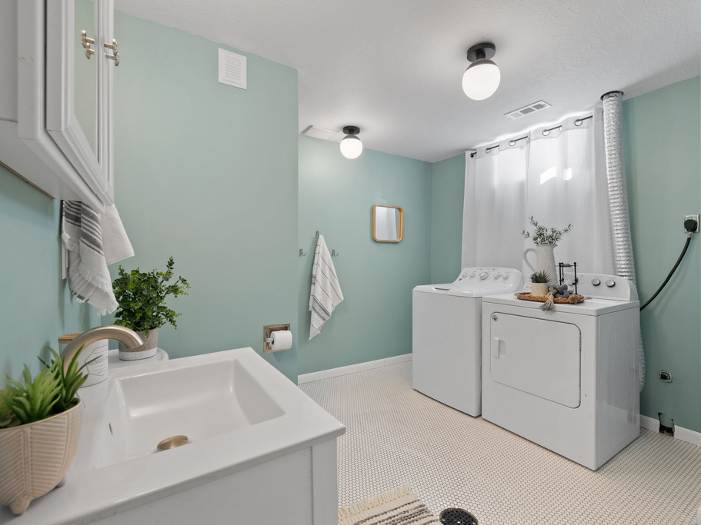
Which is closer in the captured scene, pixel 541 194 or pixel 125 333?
pixel 125 333

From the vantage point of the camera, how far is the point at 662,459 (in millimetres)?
1808

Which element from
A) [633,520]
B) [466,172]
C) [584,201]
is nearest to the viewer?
[633,520]

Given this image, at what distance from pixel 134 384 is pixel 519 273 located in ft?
8.65

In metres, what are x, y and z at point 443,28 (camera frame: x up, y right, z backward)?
(1.11, 0.45, -1.57)

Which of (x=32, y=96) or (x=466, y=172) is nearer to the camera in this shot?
(x=32, y=96)

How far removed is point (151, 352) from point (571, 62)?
249 centimetres

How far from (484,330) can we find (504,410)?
528mm

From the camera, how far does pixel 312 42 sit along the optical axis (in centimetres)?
172

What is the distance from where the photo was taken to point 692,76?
192cm

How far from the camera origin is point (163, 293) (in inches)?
55.1

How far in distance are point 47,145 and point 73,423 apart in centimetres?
38

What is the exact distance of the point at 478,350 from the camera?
2329 millimetres

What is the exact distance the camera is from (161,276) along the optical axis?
1.47 m

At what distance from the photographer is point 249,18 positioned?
5.09ft

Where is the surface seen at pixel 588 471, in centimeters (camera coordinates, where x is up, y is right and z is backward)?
(-112, 127, -173)

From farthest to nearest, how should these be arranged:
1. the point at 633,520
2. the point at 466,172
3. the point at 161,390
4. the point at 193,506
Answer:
the point at 466,172 → the point at 633,520 → the point at 161,390 → the point at 193,506

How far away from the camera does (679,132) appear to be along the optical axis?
2.00 m

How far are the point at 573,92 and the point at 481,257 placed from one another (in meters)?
1.47

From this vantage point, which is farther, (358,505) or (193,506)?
(358,505)

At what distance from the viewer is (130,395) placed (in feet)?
3.32

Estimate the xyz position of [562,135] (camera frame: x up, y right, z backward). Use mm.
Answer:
(979, 1645, -2514)

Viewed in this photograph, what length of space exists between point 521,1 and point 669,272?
187 centimetres
